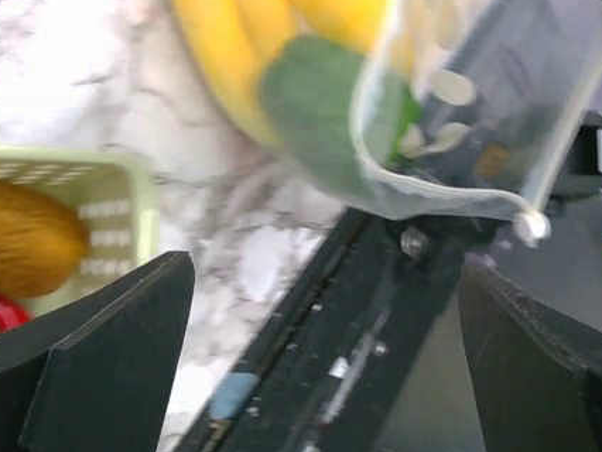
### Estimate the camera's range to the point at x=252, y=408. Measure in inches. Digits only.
15.6

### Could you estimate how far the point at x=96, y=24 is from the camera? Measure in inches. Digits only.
13.1

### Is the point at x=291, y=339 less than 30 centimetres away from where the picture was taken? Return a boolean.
false

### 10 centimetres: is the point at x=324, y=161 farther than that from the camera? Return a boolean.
true

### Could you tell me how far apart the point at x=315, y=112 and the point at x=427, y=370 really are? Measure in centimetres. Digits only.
30.5

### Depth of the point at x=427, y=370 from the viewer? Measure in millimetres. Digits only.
502

